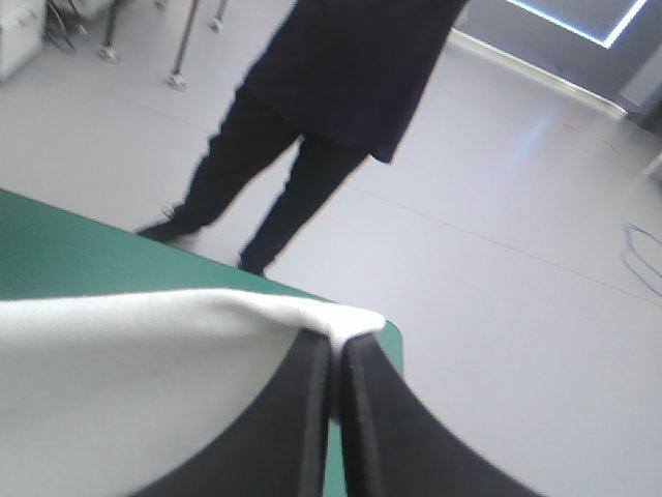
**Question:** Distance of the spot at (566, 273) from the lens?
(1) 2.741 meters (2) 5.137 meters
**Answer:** (1) 2.741 meters

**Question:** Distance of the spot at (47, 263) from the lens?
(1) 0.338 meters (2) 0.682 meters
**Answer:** (2) 0.682 meters

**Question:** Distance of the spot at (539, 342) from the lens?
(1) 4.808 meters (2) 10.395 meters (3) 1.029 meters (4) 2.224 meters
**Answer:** (4) 2.224 meters

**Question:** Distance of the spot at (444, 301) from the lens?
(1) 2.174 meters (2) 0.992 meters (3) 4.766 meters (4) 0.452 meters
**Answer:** (1) 2.174 meters

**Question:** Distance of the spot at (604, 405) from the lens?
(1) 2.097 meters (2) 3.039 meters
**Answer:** (1) 2.097 meters

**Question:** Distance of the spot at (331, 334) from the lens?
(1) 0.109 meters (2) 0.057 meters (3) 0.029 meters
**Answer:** (1) 0.109 meters

